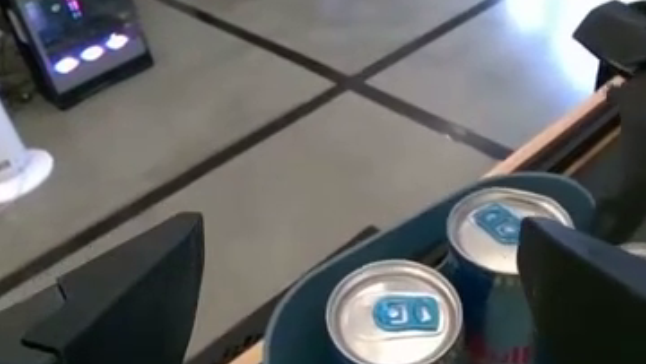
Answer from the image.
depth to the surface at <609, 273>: 0.08 m.
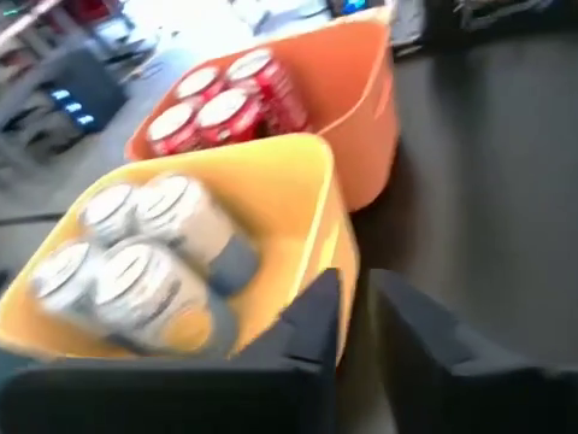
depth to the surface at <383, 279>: 0.10 m.
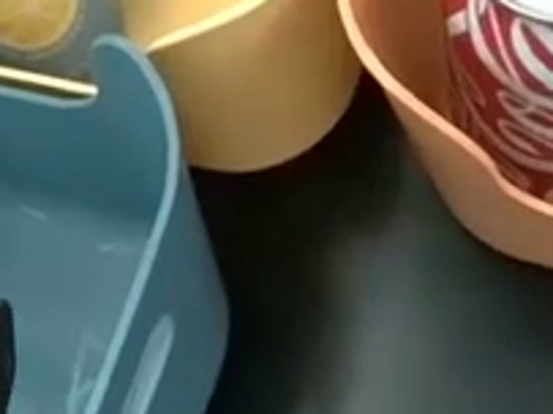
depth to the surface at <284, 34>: 0.24 m.
